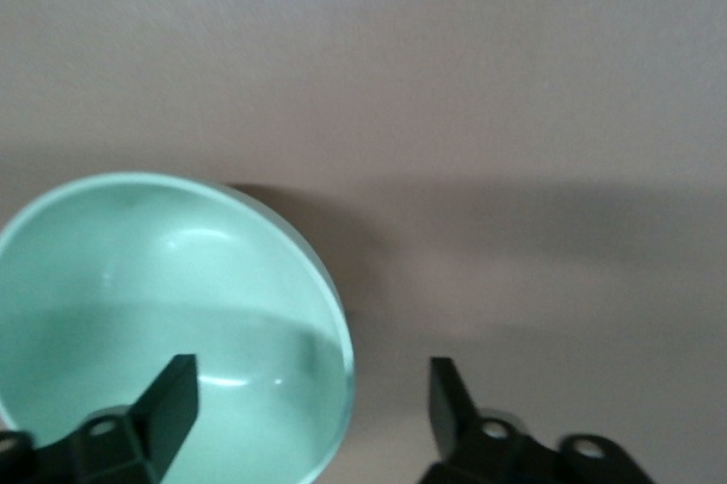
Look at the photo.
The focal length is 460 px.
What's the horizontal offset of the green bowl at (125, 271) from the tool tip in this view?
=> Left 3.4 in.
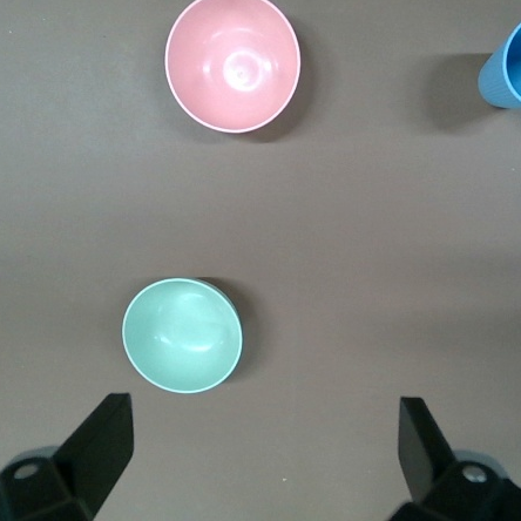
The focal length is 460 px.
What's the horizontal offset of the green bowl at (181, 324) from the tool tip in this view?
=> Left 5.2 in.
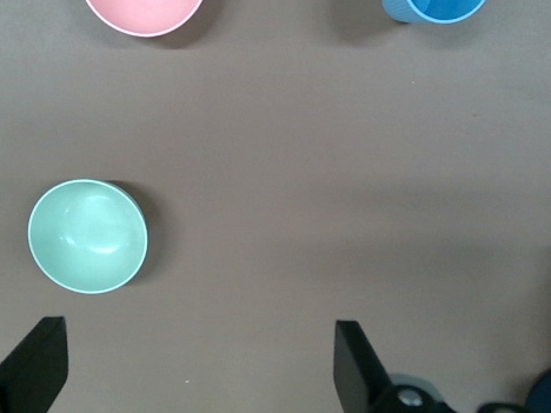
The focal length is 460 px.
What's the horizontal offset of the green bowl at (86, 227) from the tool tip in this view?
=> Left 6.7 in.
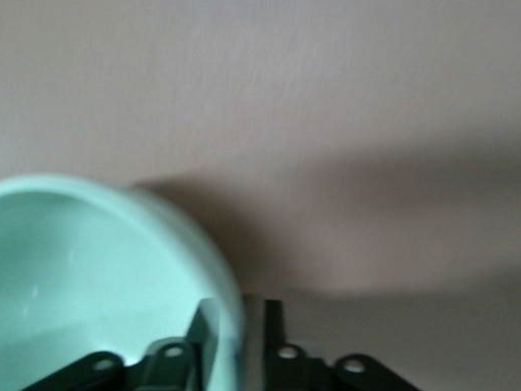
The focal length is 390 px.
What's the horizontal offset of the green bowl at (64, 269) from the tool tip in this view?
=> Left 3.7 in.
